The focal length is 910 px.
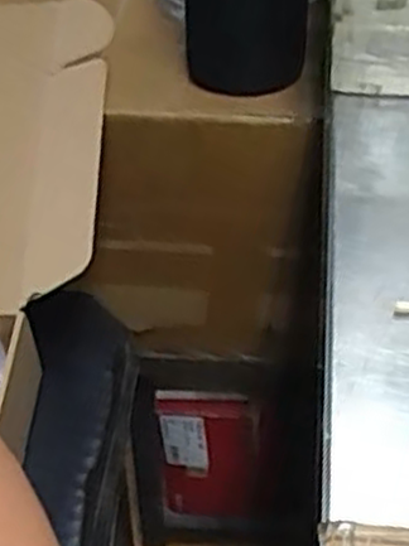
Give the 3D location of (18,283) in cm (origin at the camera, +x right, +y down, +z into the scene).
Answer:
(-12.9, 0.7, 62.3)

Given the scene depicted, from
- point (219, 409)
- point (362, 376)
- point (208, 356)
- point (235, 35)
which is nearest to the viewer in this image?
point (362, 376)

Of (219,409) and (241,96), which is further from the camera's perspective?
(219,409)

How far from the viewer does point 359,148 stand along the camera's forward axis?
0.588 meters

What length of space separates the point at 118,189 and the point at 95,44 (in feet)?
0.402

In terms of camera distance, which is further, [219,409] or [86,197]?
[219,409]

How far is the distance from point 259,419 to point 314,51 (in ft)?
1.370

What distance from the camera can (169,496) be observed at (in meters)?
1.112

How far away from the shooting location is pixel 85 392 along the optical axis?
2.137ft

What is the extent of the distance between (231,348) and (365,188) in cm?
32.1

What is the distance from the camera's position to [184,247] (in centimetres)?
78.9

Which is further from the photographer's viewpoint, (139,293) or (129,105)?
(139,293)

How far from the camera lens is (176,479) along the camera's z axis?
1096 mm

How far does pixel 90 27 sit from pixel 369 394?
41.7 cm

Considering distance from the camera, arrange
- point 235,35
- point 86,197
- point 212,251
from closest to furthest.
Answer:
point 86,197
point 235,35
point 212,251

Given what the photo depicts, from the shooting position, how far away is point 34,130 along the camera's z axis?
687 millimetres

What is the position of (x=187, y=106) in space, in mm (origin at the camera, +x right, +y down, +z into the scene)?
(-14, -128, 705)

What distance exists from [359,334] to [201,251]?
1.242 feet

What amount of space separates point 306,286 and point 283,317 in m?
0.049

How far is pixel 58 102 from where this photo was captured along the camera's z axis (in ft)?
2.276

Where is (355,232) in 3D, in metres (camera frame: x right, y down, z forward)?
(0.103, -0.027, 0.631)

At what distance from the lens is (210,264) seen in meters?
0.802

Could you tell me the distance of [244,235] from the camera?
2.544ft
